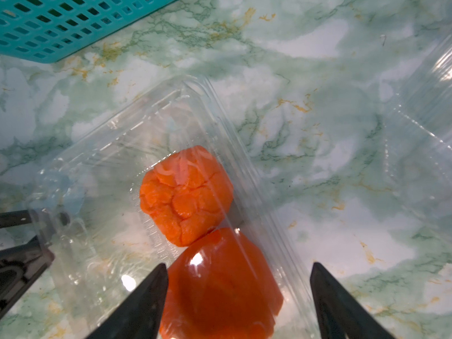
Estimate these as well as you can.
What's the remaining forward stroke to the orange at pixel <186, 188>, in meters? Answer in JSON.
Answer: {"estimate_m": 0.046}
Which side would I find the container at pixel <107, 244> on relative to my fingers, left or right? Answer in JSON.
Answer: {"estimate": "left"}
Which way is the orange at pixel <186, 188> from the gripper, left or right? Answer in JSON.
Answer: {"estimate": "left"}
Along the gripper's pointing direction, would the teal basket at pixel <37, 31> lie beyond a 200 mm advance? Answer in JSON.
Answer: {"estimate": false}
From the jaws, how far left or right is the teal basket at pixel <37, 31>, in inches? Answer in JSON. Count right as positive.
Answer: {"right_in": -6.5}
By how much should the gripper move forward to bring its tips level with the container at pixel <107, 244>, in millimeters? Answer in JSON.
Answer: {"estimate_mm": 68}
